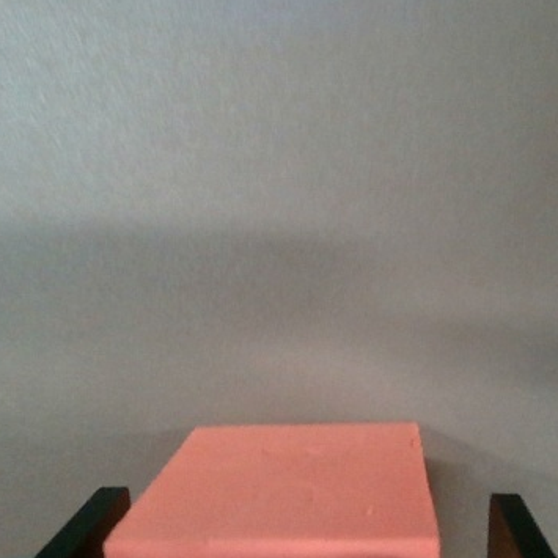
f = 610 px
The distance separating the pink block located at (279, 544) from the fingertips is 6.0 centimetres.
